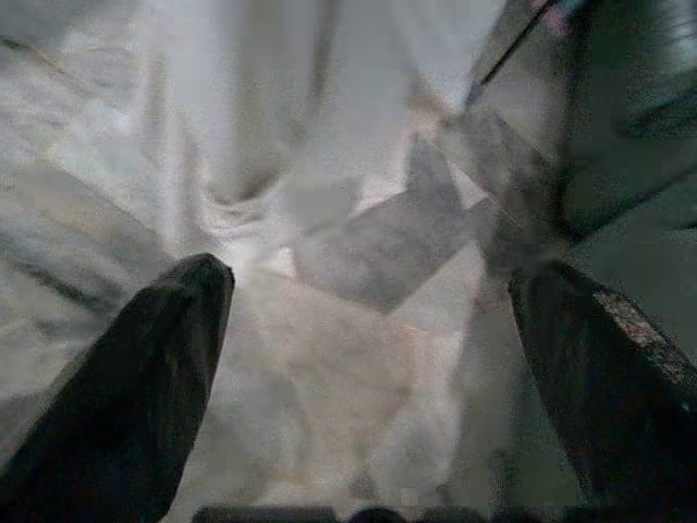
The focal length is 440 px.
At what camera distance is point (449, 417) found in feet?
2.499

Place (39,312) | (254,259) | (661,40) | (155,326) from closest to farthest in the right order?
(155,326), (39,312), (254,259), (661,40)

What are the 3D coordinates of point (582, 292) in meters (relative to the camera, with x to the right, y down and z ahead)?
(0.041, 0.006, 0.078)

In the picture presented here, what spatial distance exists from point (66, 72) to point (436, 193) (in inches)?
27.24

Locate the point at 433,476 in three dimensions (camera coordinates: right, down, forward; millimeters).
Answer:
(136, 360, 714)

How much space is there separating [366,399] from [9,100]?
70.4cm

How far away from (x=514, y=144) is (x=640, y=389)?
1.146 m

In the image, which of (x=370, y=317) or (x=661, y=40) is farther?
(x=661, y=40)

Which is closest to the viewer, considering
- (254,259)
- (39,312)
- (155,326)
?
(155,326)

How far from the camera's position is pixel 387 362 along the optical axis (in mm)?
742

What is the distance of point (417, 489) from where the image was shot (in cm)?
69.3

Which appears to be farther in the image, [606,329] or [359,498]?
[359,498]

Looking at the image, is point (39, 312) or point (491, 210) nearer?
point (39, 312)

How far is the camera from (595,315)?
73 mm

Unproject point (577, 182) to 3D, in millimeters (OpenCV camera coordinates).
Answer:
(525, -171, 1009)

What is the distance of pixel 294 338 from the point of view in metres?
0.684

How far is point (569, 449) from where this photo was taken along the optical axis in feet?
0.256

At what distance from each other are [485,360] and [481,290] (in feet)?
0.450

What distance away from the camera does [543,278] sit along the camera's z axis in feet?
0.295

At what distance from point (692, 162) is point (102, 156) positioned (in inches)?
39.70

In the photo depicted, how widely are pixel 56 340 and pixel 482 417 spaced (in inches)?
26.99

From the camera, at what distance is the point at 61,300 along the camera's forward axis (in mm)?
577

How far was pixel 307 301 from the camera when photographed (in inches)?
28.13
